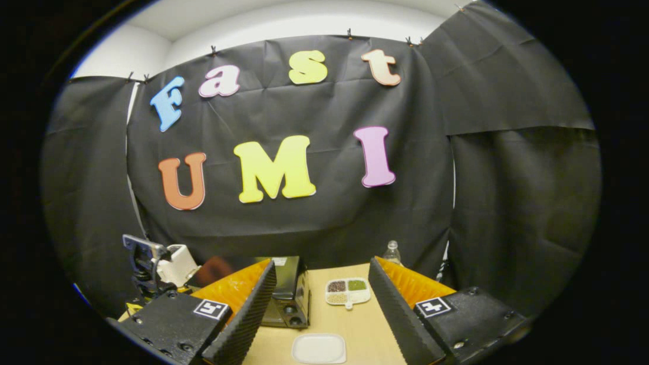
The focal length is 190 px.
Of the pair the oven seen at (289,290) and the toaster seen at (177,262), the one farther out is the toaster.
When pixel (206,223) and pixel (223,268) are compared by camera distance, the farther is pixel (206,223).
The actual distance between pixel (206,223) and pixel (381,220) is close to 0.868m.
A string stretched from pixel (193,224) to the oven seen at (289,290) would measure 0.698m.
From where the picture was taken, pixel (188,172) is about 0.763m away.
Pixel (381,220) has a depth from the camera of 0.858m.
Pixel (193,209) appears at a camera distance of 0.774m.
